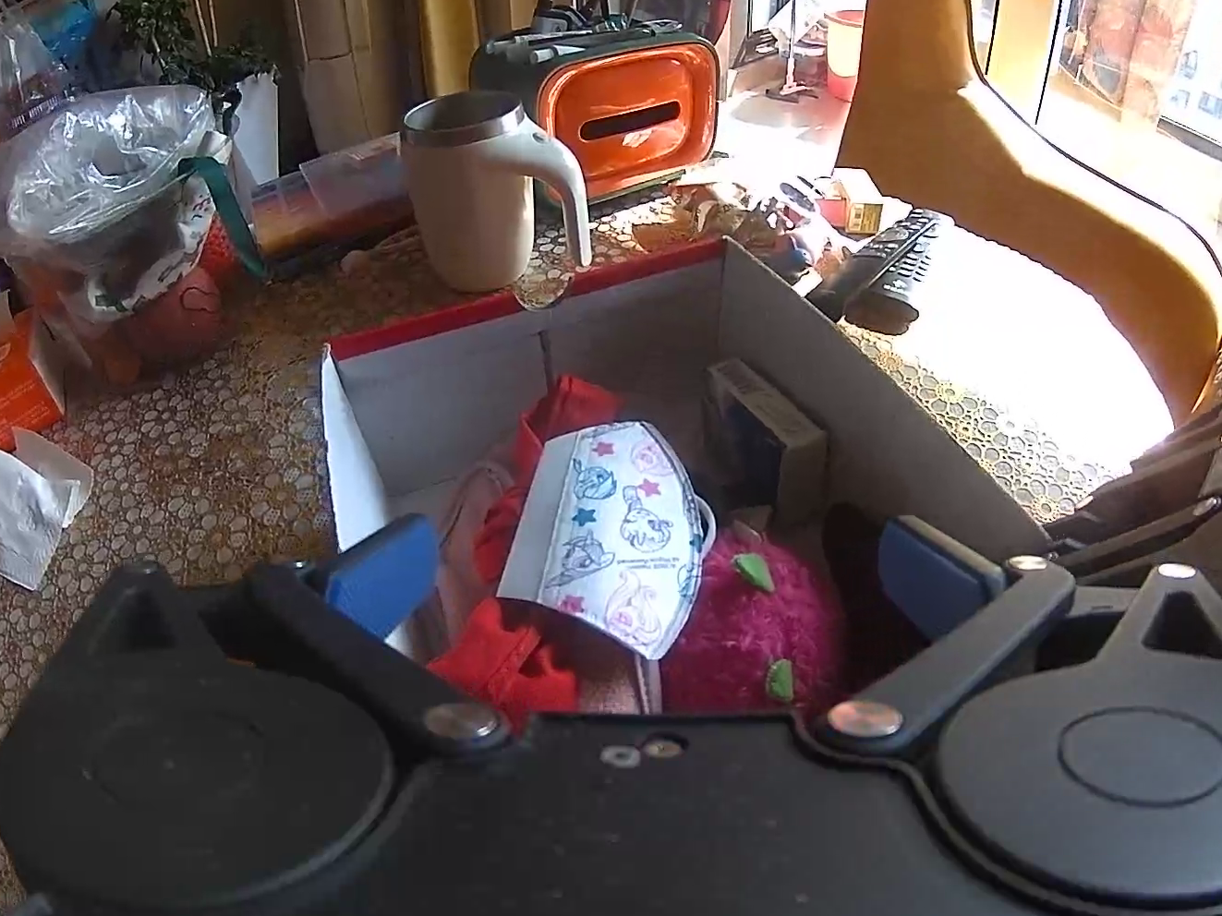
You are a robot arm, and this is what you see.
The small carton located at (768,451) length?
76 mm

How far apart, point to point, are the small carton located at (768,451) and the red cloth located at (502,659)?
155 mm

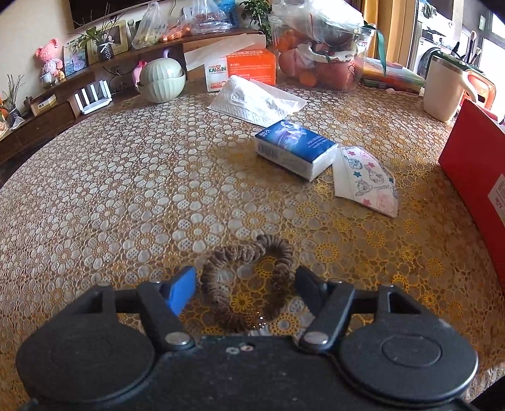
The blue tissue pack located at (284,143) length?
77 mm

